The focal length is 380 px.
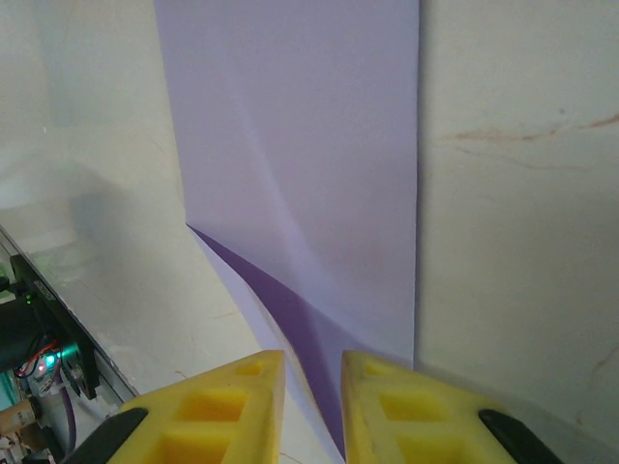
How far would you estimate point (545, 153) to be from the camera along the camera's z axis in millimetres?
64

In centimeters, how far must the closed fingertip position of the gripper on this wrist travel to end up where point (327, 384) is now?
3.2

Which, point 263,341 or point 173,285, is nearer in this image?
point 263,341

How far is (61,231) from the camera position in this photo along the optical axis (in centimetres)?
28.5

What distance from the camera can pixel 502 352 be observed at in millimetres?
79

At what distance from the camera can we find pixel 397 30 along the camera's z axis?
0.075m

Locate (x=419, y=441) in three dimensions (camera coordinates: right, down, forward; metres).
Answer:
(0.017, 0.033, 0.059)

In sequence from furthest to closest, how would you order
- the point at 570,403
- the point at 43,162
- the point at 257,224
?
the point at 43,162 > the point at 257,224 > the point at 570,403

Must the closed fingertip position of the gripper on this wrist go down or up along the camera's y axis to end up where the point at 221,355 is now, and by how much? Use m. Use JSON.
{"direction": "down", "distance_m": 0.020}

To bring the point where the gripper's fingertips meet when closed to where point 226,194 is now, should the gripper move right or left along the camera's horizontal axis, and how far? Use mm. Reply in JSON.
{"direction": "left", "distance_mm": 29}

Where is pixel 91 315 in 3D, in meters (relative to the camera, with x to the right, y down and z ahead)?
(-0.170, 0.066, 0.296)

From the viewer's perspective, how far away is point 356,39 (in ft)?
0.269

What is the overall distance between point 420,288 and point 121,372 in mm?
272

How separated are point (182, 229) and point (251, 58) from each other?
0.080 metres

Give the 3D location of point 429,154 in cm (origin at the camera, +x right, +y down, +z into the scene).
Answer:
(2.5, -1.6, 7.8)

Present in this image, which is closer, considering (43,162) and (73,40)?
(73,40)

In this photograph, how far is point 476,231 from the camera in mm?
76

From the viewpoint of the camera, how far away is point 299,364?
0.129 metres

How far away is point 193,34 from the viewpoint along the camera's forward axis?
11.8 centimetres

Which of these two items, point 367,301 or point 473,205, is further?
point 367,301

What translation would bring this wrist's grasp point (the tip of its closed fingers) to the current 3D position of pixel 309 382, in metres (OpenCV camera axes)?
(-0.001, 0.017, 0.033)

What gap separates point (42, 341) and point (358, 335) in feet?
1.233

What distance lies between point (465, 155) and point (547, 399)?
0.052m

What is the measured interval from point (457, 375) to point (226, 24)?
0.111m

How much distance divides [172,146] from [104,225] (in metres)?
0.103

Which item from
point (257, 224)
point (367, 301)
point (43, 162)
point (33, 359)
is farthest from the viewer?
point (33, 359)

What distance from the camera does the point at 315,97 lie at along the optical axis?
0.093m
